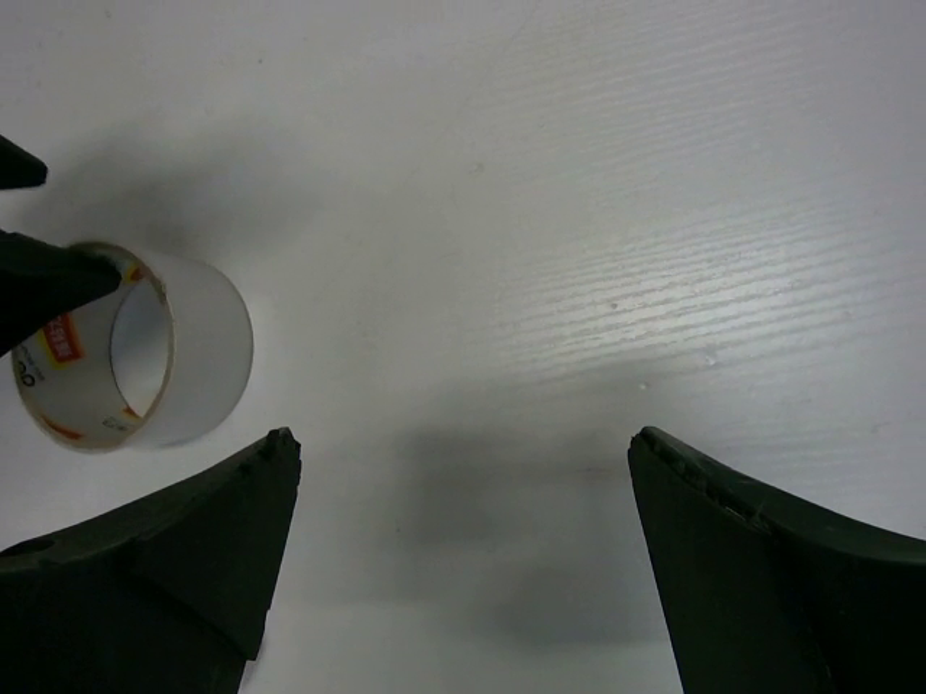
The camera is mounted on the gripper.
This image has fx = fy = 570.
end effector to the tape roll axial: 0.074m
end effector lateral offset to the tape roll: left: 0.172m
